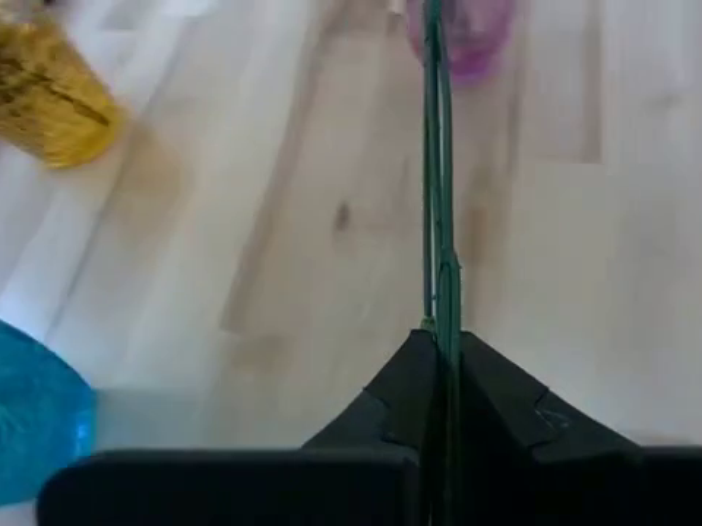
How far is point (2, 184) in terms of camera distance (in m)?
0.314

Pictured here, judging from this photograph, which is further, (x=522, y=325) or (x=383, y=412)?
(x=522, y=325)

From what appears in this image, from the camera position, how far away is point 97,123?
0.988ft

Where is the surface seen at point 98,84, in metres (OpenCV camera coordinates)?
(-0.152, -0.108, 0.302)

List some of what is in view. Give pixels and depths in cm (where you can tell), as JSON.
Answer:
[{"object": "single thin green stem", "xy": [436, 219]}, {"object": "pink vase", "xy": [461, 41], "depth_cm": 24.2}]

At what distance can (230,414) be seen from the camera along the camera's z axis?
0.713 ft

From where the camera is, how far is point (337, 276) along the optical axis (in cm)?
23.4

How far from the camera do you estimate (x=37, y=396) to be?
0.196 meters

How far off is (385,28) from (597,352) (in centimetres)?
23.4

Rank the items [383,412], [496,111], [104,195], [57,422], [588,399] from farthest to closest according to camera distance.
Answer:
1. [104,195]
2. [496,111]
3. [57,422]
4. [588,399]
5. [383,412]

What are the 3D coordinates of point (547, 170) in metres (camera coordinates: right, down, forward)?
(0.100, -0.047, 0.232)

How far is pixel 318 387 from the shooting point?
0.213 metres

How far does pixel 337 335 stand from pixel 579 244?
0.397 ft

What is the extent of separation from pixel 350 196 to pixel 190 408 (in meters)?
0.128

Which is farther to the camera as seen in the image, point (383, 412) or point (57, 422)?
point (57, 422)

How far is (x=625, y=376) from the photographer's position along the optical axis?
0.603 ft

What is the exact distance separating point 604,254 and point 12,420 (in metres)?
0.249

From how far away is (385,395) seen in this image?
72 millimetres
